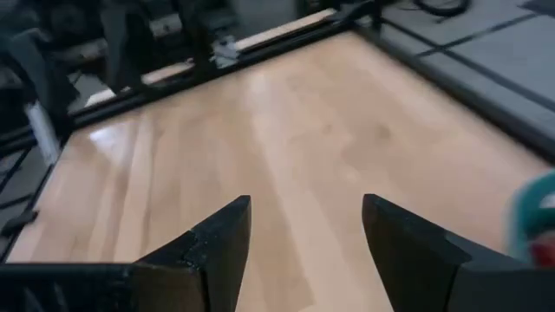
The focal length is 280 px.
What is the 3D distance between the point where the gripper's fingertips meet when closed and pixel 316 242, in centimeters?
21.6

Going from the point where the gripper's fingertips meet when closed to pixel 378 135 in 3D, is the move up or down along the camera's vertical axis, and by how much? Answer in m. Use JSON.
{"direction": "up", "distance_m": 0.050}

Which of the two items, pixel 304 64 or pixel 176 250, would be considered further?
pixel 304 64

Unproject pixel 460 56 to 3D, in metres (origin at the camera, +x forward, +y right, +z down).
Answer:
(1.834, 1.196, -0.664)

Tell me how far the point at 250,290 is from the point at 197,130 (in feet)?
1.07

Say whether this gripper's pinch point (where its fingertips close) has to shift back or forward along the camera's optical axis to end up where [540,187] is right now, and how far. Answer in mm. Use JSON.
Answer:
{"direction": "forward", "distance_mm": 72}

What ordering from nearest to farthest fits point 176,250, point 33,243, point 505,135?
point 176,250, point 505,135, point 33,243

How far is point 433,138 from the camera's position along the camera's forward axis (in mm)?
372

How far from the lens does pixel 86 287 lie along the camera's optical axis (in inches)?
1.41

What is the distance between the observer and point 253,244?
327 millimetres

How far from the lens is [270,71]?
0.62 metres

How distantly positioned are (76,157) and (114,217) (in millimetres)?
240

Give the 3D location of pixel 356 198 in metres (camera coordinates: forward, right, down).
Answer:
(0.336, 0.093, 0.048)

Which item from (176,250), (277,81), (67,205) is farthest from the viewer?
(277,81)

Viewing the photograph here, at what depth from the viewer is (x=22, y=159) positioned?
616mm

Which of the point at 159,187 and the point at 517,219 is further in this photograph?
the point at 159,187

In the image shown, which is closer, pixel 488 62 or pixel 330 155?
pixel 330 155

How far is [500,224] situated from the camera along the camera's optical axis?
273mm

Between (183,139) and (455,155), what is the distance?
1.404 ft

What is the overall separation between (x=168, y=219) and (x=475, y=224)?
36.5cm

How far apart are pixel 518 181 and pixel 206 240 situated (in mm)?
358

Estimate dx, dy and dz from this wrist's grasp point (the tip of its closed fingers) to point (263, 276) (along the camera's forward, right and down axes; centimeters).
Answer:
(18.8, -2.7, 10.8)

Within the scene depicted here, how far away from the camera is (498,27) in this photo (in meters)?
1.98

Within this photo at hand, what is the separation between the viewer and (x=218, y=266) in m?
0.07

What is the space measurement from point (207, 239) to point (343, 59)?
57.3 centimetres

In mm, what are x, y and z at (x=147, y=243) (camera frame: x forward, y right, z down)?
(366, -171, 113)

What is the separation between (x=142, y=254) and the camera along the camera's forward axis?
1.168 feet
